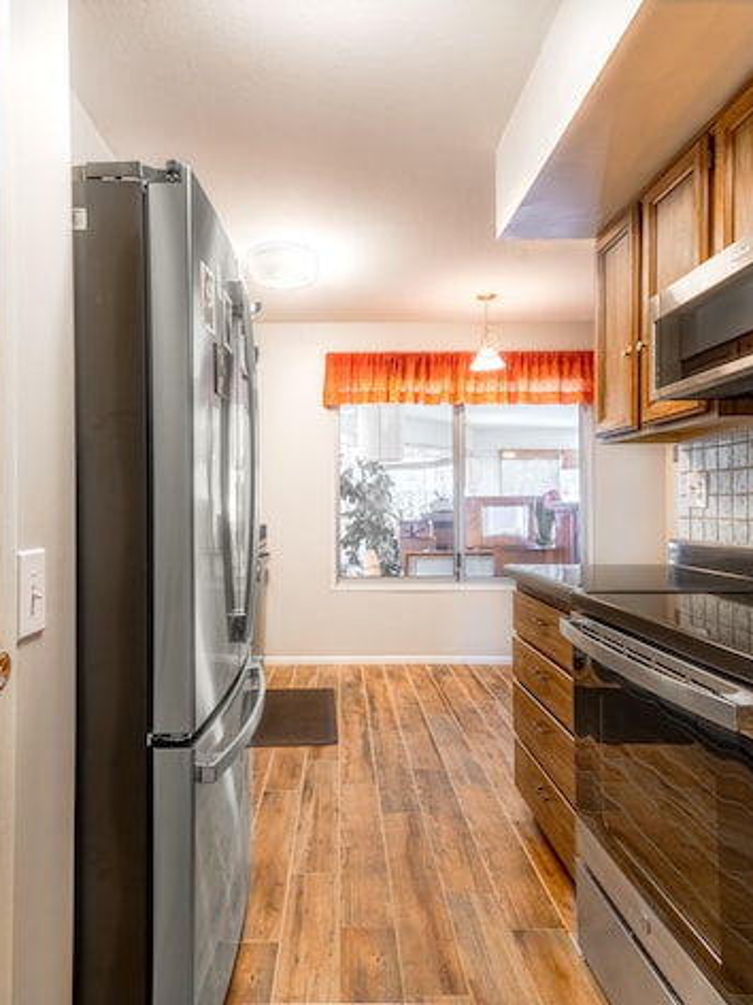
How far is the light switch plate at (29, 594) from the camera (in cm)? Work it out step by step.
Edges: (31, 548), (31, 637)
Real span ≈ 13.0 cm
Span in the image = 637 - 548 = 89 px
Focal length ≈ 680 px
Distance = focal length * real span / span in the image = 680 * 13.0 / 89 = 99.3 cm
